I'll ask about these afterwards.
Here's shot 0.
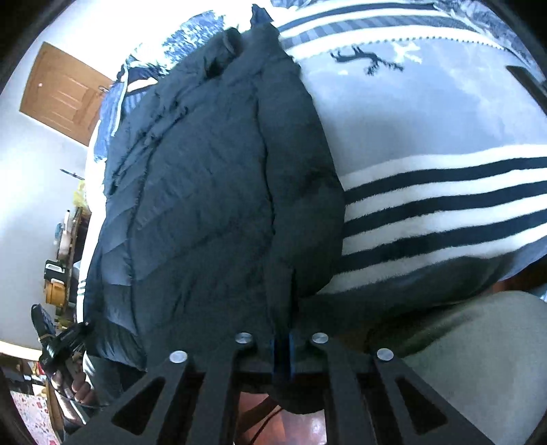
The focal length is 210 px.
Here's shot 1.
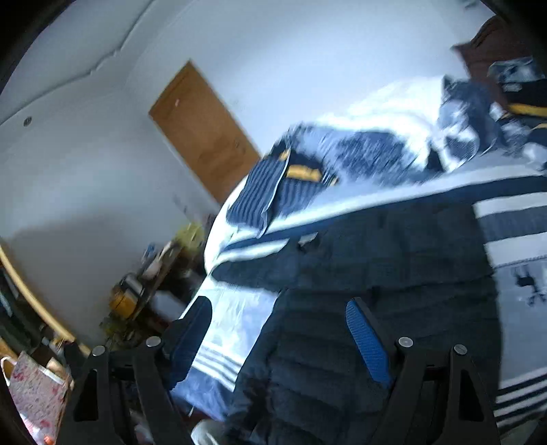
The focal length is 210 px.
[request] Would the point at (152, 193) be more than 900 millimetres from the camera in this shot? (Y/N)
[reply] Y
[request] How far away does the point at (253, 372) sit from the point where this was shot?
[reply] Approx. 378 millimetres
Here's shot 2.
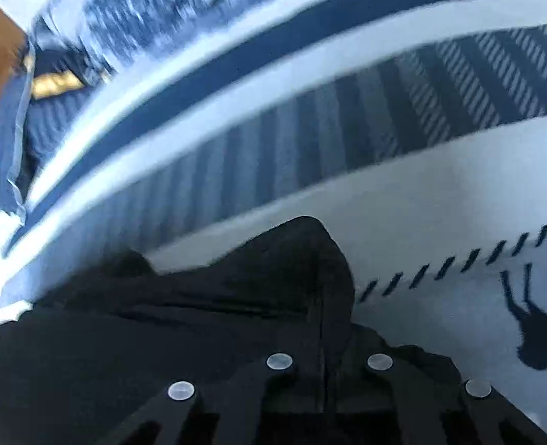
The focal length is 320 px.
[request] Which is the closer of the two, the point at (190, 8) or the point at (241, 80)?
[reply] The point at (241, 80)
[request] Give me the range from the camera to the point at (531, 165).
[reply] Approx. 129 millimetres
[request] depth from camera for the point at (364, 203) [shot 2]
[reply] Approx. 176 millimetres
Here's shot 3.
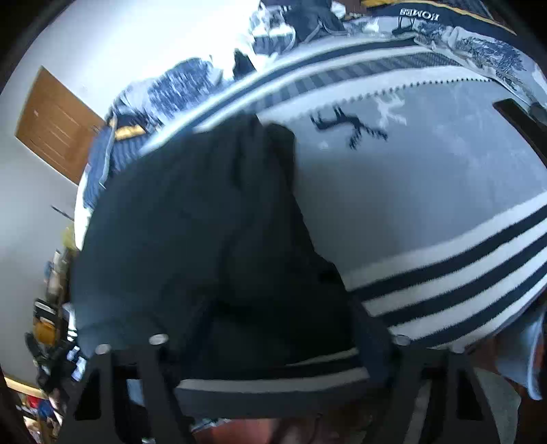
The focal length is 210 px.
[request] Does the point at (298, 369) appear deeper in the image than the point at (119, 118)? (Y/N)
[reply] N
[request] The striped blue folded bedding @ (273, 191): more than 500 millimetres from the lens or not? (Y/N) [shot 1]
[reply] Y
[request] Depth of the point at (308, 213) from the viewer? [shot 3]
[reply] Approx. 190 millimetres
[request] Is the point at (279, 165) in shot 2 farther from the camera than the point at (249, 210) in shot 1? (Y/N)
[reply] N
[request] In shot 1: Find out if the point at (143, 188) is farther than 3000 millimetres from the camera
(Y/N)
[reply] N
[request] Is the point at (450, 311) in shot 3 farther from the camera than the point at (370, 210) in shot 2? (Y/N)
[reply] N
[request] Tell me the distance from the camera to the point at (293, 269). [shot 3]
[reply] Approx. 134 millimetres
